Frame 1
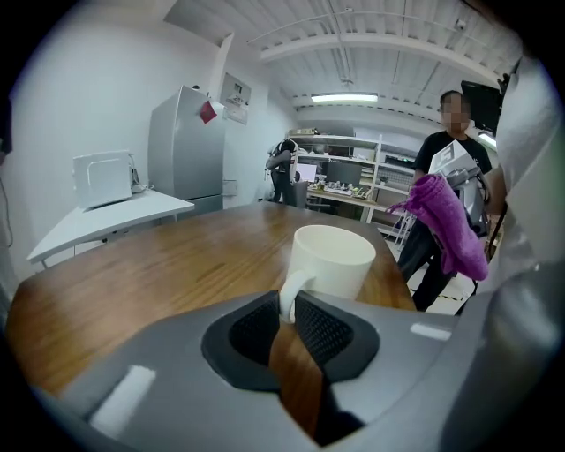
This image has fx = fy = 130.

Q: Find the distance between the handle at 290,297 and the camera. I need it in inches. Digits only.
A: 3.8
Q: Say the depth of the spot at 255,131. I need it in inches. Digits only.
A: 70.3
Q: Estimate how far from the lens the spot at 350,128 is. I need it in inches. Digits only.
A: 112.0
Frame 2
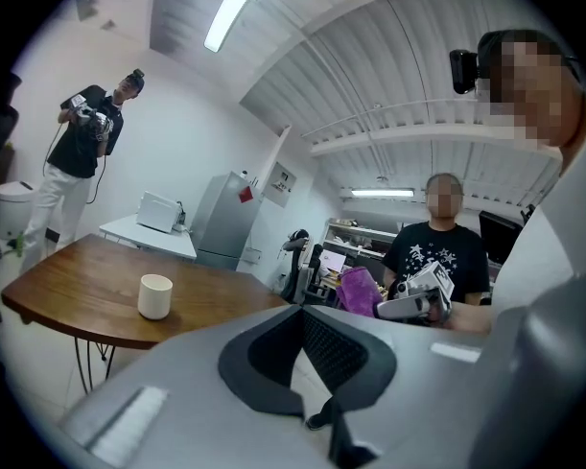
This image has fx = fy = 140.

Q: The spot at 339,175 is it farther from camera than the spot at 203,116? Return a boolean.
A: True
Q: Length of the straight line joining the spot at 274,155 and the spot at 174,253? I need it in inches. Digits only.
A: 76.3
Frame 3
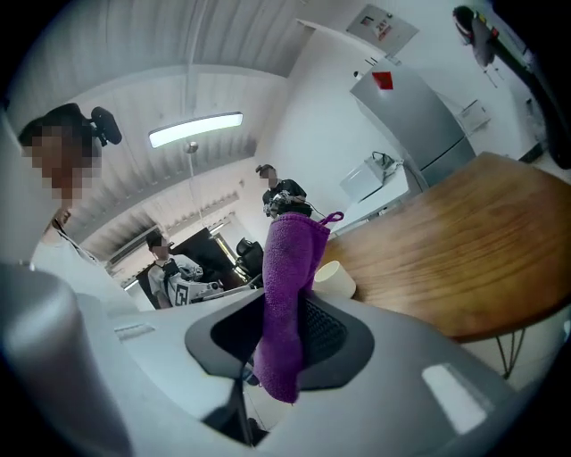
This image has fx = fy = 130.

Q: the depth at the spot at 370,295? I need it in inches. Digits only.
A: 10.6
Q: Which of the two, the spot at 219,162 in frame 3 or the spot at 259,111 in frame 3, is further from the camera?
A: spot at 219,162 in frame 3
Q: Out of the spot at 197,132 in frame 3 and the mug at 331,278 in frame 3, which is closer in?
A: mug at 331,278 in frame 3
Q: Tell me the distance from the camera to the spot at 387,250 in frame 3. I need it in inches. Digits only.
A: 14.2
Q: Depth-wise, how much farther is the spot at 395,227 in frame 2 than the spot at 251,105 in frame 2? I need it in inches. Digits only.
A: 63.8
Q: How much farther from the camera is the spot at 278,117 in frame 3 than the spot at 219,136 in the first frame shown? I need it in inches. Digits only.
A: 35.8
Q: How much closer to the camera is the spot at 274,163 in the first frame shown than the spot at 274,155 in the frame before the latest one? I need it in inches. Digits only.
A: 32.0
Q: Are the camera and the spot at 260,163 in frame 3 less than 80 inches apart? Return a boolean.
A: False
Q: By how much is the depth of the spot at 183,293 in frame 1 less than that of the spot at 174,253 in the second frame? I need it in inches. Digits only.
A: 22.7
